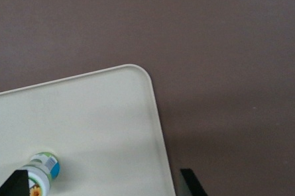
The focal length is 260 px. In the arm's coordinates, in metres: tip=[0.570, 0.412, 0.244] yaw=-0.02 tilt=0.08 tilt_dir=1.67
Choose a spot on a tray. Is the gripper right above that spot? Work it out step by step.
Tray: at (98, 122)
Where the gripper would land: (117, 108)
Offset right in the picture ≈ -0.031 m
Offset up in the picture ≈ -0.023 m
Picture right, in the arm's axes = (cos(yaw), sin(yaw)) = (cos(-0.02), sin(-0.02)) = (1.000, -0.020)
Picture up, in the arm's axes = (-sin(yaw), cos(yaw)) = (0.020, 1.000)
Move = offset right × picture right + offset up × picture up = -0.031 × (1.000, -0.020) + (-0.023) × (0.020, 1.000) = (-0.031, -0.022) m
Goal = tip + move = (0.570, 0.412) + (-0.031, -0.022) = (0.539, 0.390) m
Distance to move = √((-0.031)² + (-0.022)²) = 0.038 m
Lined up (within 0.02 m)? 0.038 ≥ 0.02, so no
